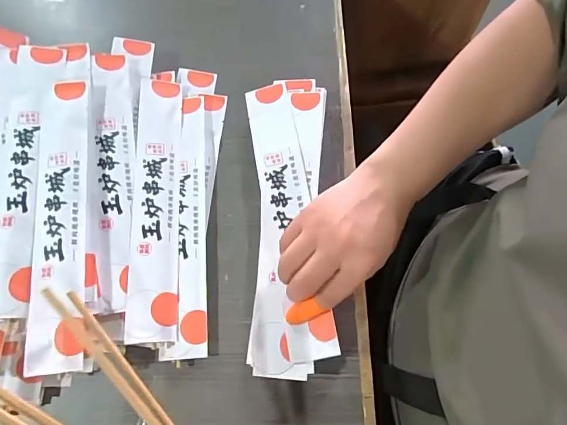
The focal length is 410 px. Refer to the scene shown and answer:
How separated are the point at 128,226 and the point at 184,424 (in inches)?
7.31

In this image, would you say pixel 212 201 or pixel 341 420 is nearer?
pixel 341 420

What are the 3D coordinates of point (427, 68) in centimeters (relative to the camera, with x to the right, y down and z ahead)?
(27.9, -27.9, 79.7)

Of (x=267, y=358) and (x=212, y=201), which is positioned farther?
(x=212, y=201)

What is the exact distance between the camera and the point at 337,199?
1.113 ft

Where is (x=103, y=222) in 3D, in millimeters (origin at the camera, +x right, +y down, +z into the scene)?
(-171, 9, 393)

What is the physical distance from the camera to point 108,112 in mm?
425

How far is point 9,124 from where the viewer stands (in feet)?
1.32

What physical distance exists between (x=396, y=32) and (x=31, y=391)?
736 millimetres

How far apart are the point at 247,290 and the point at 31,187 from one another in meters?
0.22

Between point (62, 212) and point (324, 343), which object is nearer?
point (324, 343)

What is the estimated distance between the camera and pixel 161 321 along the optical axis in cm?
37.4

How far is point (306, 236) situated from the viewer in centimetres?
32.0

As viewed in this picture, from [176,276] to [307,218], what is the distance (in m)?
0.15

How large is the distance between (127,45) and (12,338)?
1.065 ft

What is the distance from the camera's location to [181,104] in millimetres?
455

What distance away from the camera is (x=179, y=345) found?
0.37 meters

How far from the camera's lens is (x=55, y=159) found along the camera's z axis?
0.39m

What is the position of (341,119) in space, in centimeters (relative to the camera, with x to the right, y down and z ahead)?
(6.4, -10.4, 46.0)

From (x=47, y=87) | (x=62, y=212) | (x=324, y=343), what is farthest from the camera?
(x=47, y=87)

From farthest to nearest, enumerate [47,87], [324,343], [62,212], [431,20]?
[431,20] > [47,87] > [62,212] > [324,343]

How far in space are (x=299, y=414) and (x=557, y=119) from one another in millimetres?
303

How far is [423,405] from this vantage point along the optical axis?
31.7 centimetres
